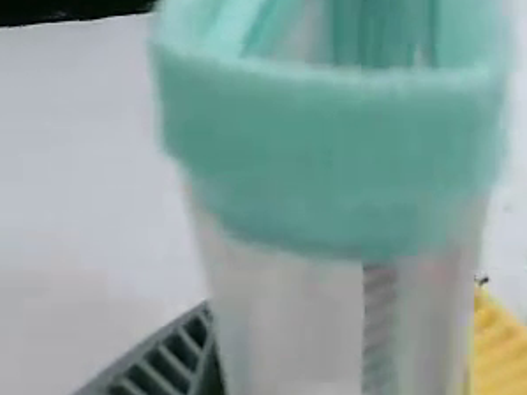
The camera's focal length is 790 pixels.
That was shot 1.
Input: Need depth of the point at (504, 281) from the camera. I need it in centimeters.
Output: ~31.5 centimetres
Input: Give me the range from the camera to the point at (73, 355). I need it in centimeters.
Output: ~28.7 centimetres
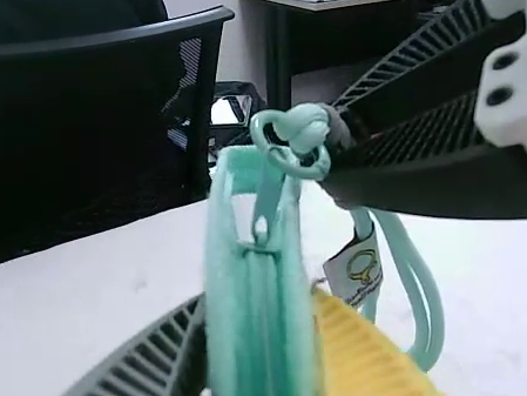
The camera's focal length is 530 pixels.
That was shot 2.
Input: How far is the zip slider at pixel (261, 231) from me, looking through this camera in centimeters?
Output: ~13.5 centimetres
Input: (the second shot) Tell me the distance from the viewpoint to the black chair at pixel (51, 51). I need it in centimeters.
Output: ~57.4 centimetres
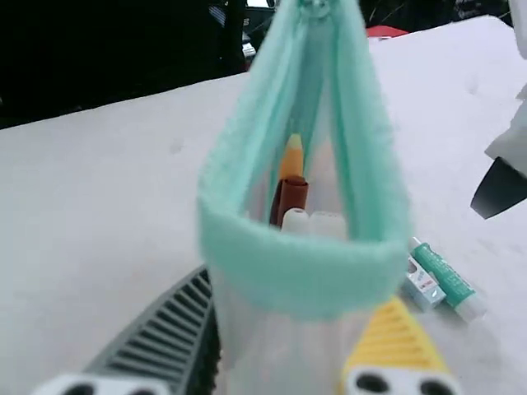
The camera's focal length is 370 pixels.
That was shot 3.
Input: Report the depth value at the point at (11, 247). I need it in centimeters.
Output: ~28.6 centimetres
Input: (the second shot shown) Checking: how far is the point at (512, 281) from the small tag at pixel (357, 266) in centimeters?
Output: ~28.0 centimetres
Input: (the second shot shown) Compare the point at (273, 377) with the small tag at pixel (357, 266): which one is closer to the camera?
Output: the point at (273, 377)
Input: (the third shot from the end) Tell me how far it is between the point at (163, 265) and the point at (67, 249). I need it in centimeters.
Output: ~4.0 centimetres
